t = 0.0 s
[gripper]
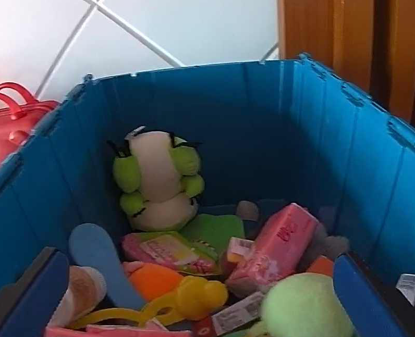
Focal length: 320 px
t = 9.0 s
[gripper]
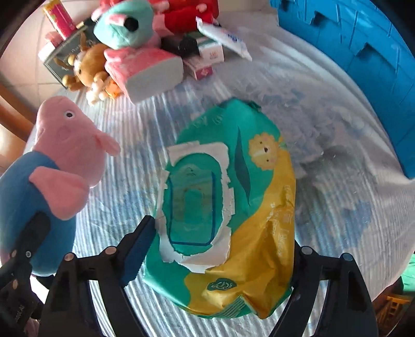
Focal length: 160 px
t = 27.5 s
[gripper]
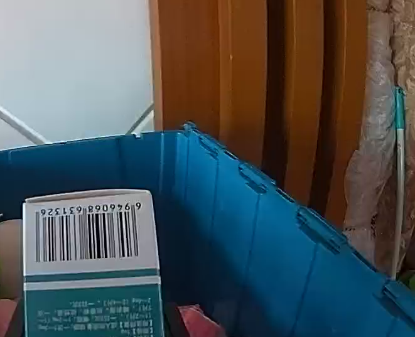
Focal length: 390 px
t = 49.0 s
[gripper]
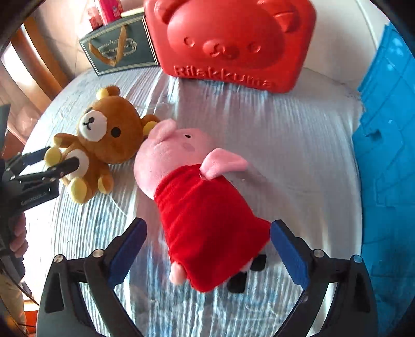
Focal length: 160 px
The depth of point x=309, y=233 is 0.18 m.
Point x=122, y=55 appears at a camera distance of 0.28 m.
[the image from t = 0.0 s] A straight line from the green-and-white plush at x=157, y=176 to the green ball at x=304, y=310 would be 0.37 m long.
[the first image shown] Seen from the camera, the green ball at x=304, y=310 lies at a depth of 0.19 m.
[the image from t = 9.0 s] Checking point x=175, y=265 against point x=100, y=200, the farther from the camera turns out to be point x=100, y=200.
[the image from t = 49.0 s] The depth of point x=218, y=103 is 0.27 m.
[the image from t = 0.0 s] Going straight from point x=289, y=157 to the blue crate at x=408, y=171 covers 0.35 m.
